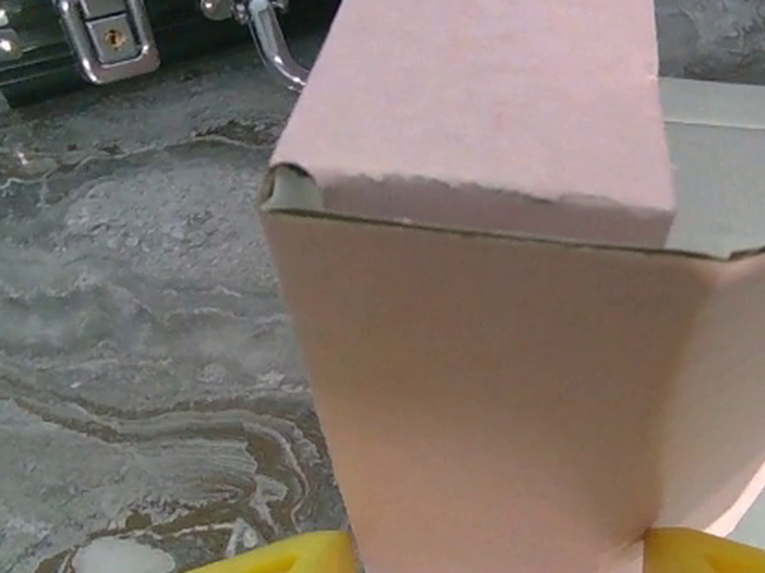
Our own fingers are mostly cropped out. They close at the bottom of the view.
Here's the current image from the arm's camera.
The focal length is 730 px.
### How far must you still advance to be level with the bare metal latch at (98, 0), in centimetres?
17.5 centimetres

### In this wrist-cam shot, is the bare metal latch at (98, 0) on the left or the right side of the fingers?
left

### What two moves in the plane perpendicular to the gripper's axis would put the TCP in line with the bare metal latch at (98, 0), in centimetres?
left by 12.6 centimetres, up by 5.9 centimetres

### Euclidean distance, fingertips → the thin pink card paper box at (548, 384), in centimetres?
3.9 centimetres

